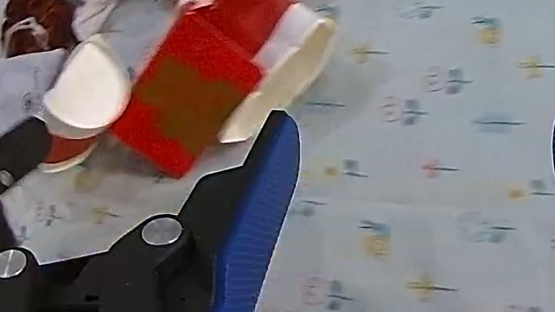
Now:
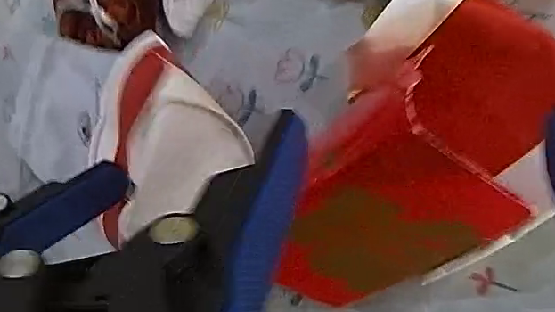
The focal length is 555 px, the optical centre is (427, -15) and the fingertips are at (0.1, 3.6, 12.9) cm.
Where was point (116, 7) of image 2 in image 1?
[46, 26]
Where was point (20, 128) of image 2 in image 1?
out of view
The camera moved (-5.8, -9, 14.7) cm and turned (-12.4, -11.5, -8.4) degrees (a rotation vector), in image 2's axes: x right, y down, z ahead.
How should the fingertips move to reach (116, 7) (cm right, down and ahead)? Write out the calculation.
Match in image 1: (46, 26)
Lens distortion: large, but it has little effect on this depth
Without the rotation = (46, 26) rotated by (12.4, 11.5, 8.4) degrees = (194, -136)
Parallax in y = -136 - 7 = -143 px
Pixels from centre = -136 - (-15) = -121 px
Depth = (focal length × move down - pixels from centre × move ahead) / parallax = (555 × (-9) - (-121) × 14.7) / (-143) = (-4995 - (-1778.7)) / (-143) = -3216.3 / (-143) = 22.5 cm
Right of the camera ≈ -14.2 cm
Down from the camera ≈ 1.0 cm
From the fingertips = (right, down, depth) - fingertips = (-14.2, 1.0, 22.5) - (0.1, 3.6, 12.9) = (-14.3, -2.6, 9.6) cm
Would closing now pinch that exact spot? no
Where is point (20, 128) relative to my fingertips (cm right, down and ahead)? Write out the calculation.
Match in image 1: out of view, so can't triangulate
Depth ≈ 22.2 cm
Right of the camera ≈ -21.1 cm
Down from the camera ≈ 7.4 cm
From the fingertips = (right, down, depth) - fingertips = (-21.1, 7.4, 22.2) - (0.1, 3.6, 12.9) = (-21.2, 3.8, 9.3) cm
Would closing now pinch that exact spot? no
